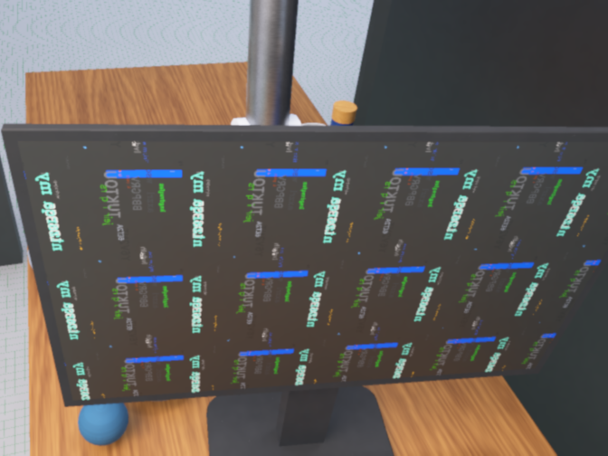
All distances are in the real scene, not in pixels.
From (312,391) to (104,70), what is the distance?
1036 millimetres

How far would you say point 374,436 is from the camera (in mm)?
745

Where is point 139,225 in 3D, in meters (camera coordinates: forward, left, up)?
(0.450, 0.124, 0.002)

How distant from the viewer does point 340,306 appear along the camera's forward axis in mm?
553

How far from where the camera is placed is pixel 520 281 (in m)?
0.575

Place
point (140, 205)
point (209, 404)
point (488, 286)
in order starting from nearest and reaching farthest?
point (140, 205) → point (488, 286) → point (209, 404)

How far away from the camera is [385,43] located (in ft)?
5.294

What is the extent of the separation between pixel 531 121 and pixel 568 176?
698mm

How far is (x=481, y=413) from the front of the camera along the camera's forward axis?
0.803m

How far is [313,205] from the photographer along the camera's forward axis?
1.535 feet

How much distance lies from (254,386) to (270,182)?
0.845ft

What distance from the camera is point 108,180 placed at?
0.418 meters

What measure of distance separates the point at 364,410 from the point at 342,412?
2.9 centimetres

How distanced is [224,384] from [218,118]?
0.801m

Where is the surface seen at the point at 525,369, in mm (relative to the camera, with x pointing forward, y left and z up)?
(680, -244, -157)

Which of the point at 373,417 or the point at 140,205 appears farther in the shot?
the point at 373,417

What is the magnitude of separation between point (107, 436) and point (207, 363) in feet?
0.631

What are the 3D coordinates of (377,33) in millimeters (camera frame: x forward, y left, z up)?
(2751, -332, 878)

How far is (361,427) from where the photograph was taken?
0.752 meters

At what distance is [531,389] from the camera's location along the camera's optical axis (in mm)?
1242

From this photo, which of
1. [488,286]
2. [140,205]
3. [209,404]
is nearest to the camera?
[140,205]

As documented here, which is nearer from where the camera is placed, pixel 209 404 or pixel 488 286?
pixel 488 286
